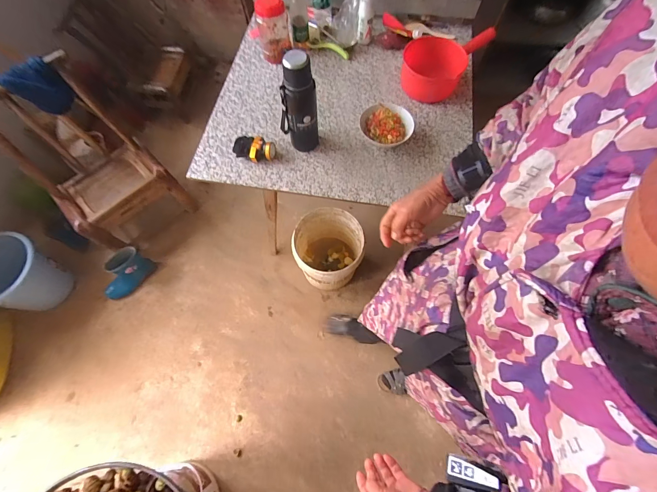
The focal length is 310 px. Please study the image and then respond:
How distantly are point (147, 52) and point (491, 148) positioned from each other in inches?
74.92

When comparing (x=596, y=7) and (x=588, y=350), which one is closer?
(x=588, y=350)

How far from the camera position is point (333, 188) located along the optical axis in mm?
854

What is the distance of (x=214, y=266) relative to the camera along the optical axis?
56.71 inches

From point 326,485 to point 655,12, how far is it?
139.0 centimetres

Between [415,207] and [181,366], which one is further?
[181,366]

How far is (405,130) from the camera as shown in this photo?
2.868 feet

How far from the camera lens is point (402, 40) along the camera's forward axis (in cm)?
103.0

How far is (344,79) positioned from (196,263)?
1008 mm

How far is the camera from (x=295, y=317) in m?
1.347

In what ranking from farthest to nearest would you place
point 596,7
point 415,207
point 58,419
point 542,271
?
point 596,7 > point 58,419 > point 415,207 > point 542,271

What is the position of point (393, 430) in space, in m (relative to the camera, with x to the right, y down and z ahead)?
(0.244, 0.692, 1.161)

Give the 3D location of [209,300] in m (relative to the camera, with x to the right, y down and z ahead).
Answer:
(-0.532, 0.241, 1.378)

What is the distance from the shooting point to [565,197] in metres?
0.198

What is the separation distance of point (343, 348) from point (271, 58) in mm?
1113

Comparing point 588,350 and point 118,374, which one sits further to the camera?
point 118,374

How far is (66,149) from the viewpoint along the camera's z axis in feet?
4.012

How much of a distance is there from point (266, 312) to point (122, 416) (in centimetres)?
66.6

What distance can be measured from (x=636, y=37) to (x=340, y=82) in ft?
3.076

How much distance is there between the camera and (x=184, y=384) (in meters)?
1.241

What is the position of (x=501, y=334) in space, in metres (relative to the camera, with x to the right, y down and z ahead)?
(0.135, 0.069, 0.242)

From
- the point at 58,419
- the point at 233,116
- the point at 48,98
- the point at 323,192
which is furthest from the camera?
the point at 58,419

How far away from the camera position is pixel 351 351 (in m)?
1.283
